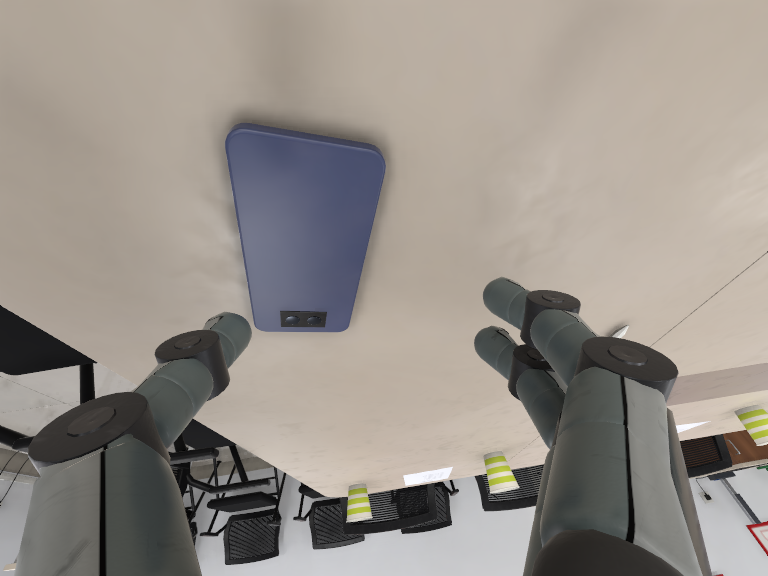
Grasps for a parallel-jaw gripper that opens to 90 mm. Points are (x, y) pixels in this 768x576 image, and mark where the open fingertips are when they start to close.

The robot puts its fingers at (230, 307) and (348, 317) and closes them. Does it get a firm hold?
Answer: No

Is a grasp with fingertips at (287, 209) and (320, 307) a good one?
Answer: No

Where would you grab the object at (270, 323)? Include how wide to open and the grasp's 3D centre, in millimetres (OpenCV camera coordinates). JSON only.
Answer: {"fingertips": [[229, 250], [374, 260]], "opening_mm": 90, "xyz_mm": [-50, -21, 193]}

